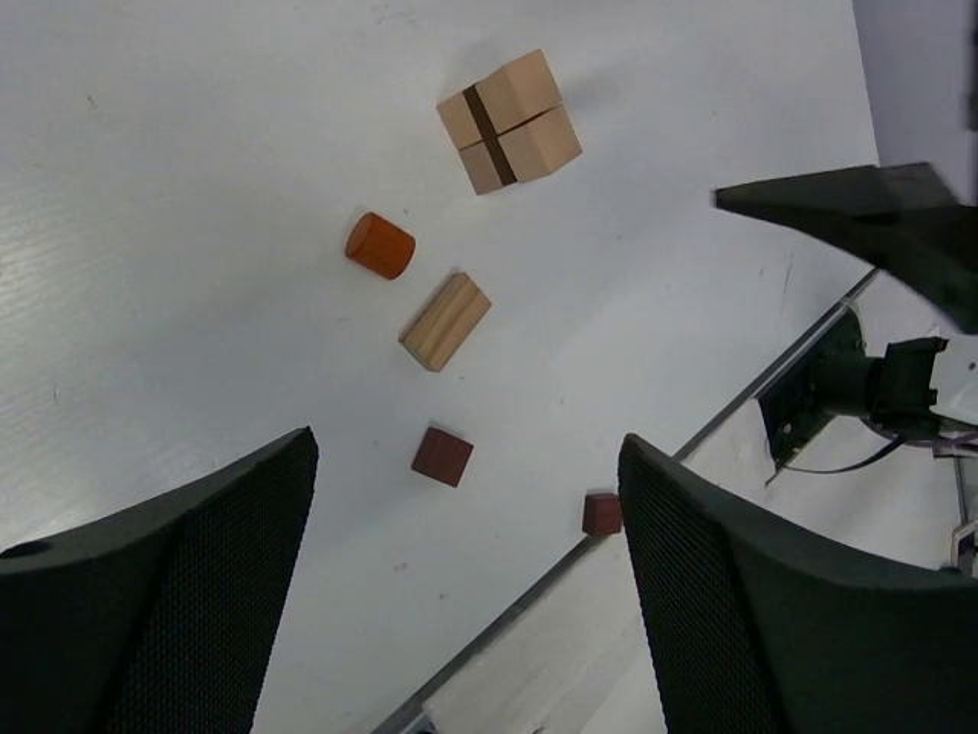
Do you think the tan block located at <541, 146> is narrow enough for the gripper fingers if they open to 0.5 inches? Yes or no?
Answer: no
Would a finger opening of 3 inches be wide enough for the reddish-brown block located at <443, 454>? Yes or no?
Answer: yes
